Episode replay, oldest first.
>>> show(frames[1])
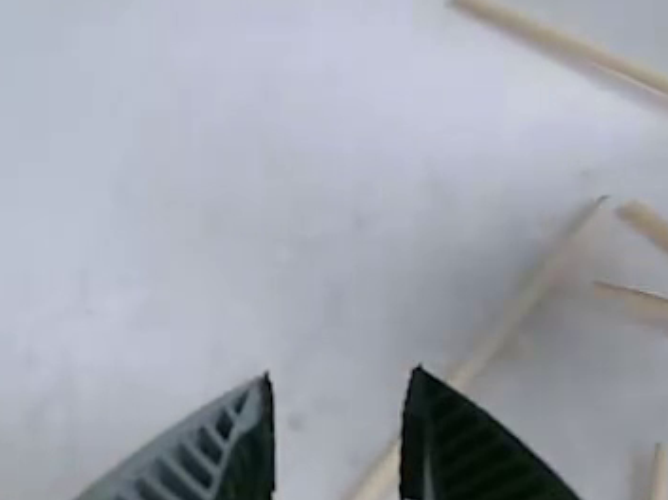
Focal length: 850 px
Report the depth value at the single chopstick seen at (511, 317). 9.0 inches
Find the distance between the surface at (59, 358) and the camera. 9.3 inches
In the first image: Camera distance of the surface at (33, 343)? 9.4 inches
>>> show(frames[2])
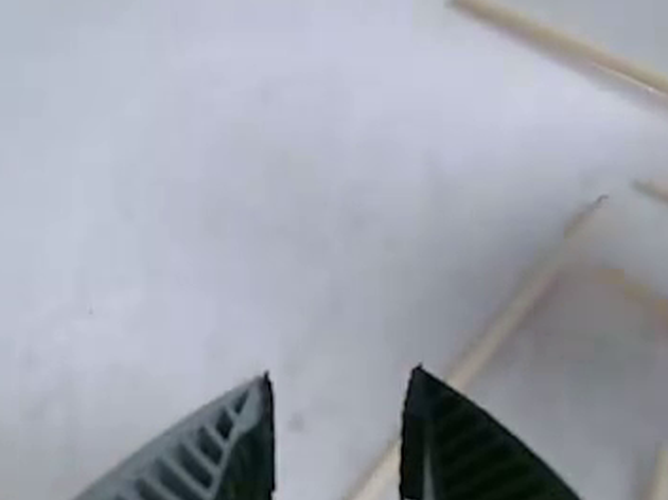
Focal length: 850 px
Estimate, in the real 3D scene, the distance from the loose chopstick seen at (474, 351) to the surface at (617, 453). 1.7 inches
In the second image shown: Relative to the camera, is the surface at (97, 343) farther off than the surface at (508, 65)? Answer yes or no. No
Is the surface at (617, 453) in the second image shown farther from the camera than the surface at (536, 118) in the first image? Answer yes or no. No
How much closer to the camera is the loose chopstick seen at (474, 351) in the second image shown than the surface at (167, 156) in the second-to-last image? 1.9 inches
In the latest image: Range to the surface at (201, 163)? 10.6 inches
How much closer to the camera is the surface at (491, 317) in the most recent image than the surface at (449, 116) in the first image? 1.6 inches
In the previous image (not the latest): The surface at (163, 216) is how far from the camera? 10.2 inches
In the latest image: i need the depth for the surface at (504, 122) 10.5 inches
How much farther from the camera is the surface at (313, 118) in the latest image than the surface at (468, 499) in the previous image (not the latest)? 6.7 inches
